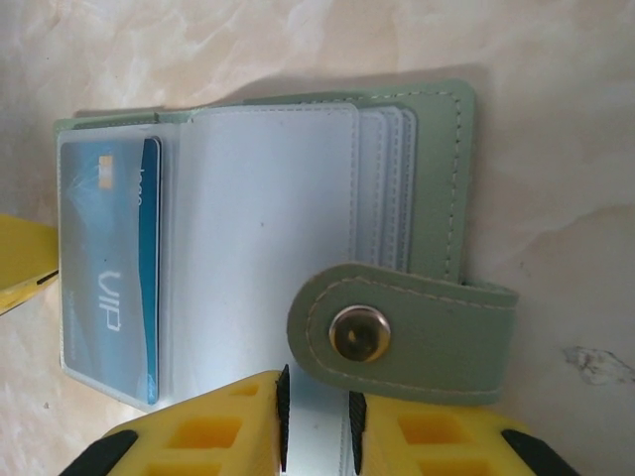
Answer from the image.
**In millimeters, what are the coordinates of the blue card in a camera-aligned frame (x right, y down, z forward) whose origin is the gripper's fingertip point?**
-70, -49, 36

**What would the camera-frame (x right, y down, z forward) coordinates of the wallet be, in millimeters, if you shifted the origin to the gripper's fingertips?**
-1, -43, -4

